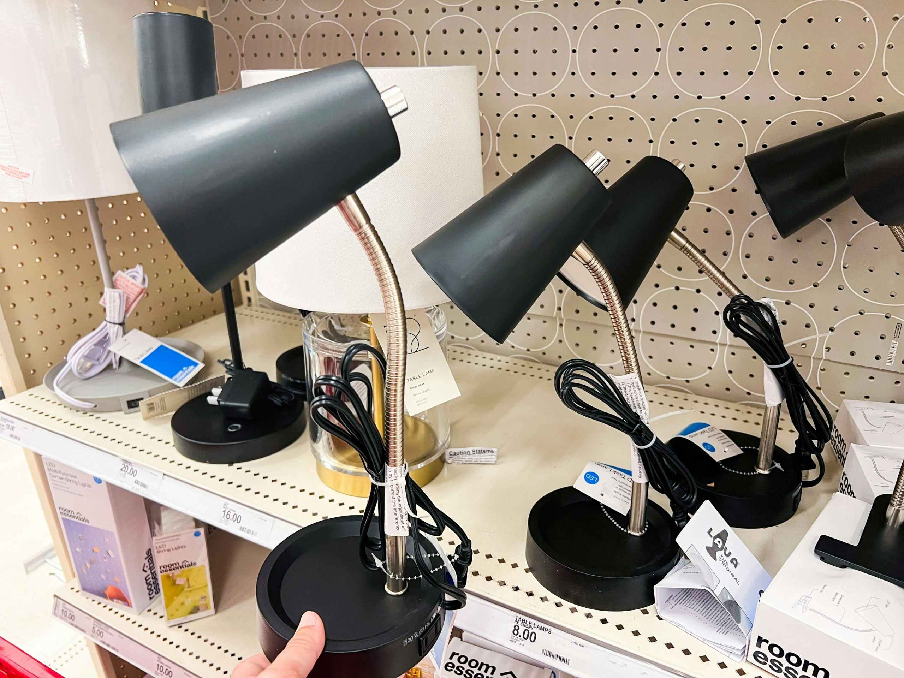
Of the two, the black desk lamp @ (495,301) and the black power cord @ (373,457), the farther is the black power cord.
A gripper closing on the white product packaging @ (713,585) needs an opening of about 9 cm.
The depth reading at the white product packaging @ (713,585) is 64 cm.
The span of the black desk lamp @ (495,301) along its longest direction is 31 cm.
